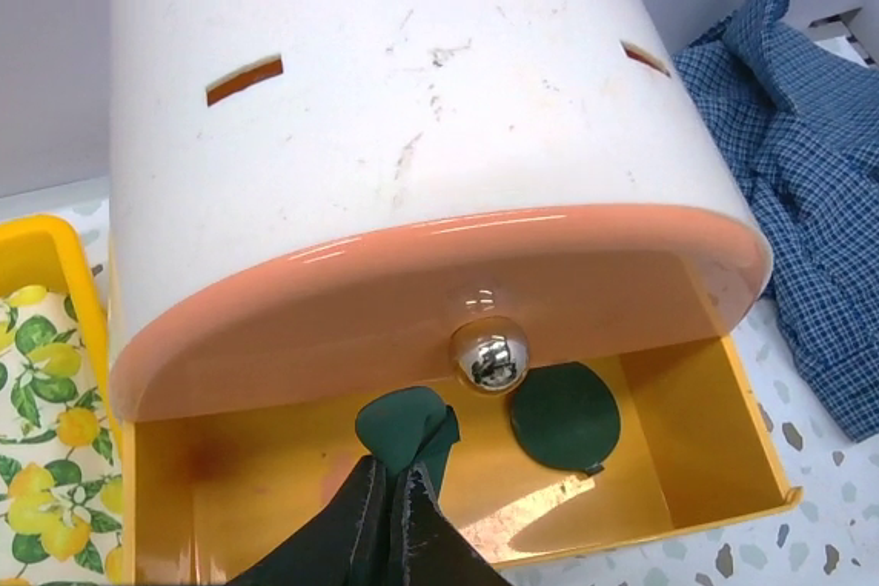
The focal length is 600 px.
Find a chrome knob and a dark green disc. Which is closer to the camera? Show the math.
Chrome knob: pixel (489, 349), depth: about 16.2 cm
Dark green disc: pixel (564, 414), depth: about 27.6 cm
Compare the depths: 16.2 < 27.6
Answer: chrome knob
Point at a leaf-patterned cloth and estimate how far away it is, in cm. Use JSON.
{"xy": [22, 468], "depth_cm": 31.0}
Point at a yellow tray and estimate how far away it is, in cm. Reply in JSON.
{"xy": [223, 485], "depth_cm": 25.1}
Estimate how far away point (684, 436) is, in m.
0.254
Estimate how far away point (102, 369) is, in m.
0.301
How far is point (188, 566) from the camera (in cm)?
22.9
